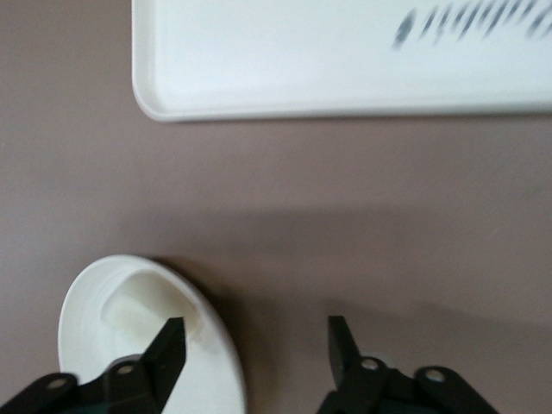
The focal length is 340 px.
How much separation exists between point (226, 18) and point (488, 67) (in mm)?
159

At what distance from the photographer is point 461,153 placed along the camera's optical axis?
0.173 metres

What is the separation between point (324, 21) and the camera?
192mm

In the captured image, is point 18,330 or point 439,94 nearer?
point 439,94

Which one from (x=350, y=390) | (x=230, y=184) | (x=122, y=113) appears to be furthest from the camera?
(x=122, y=113)

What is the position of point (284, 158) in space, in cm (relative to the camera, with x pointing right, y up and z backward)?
(0.4, 3.2, -21.6)

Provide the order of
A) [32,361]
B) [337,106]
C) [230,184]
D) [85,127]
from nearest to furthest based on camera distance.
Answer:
[337,106] → [230,184] → [85,127] → [32,361]

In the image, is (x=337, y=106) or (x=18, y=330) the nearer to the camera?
(x=337, y=106)

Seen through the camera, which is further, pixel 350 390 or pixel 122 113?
pixel 122 113

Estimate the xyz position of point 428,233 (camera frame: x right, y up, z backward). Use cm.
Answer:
(8.3, -1.4, -18.4)

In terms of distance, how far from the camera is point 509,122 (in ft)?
0.525

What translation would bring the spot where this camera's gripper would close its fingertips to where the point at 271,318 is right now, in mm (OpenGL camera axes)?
(6, -17, -68)

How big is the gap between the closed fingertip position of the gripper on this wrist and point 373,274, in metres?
0.079

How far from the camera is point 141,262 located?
0.243 m

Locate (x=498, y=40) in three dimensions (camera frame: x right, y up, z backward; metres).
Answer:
(0.105, 0.080, -0.158)

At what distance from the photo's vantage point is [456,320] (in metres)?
0.181

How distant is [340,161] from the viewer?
0.201 metres

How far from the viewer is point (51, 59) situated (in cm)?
30.3

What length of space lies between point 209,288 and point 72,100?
0.684ft

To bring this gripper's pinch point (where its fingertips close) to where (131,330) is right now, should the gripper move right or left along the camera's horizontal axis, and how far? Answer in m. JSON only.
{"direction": "left", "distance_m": 0.091}

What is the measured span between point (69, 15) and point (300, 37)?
0.224 m

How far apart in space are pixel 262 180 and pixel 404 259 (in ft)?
0.332

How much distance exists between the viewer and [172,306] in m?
0.232

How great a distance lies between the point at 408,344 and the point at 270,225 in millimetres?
111

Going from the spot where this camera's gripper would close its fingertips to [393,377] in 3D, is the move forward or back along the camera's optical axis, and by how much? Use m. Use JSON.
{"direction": "back", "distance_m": 0.054}

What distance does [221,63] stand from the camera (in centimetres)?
22.4

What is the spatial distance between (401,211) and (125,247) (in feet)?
0.721
